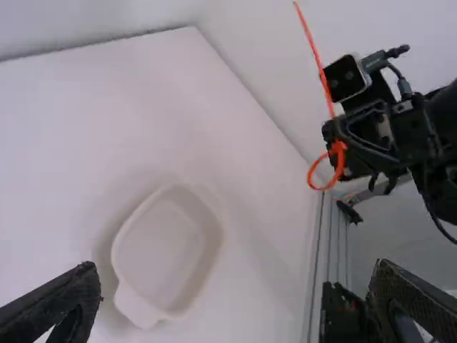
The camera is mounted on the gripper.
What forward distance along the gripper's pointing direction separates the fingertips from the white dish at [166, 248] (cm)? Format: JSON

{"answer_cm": 25.7}

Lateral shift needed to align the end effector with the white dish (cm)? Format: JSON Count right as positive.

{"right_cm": -10.4}

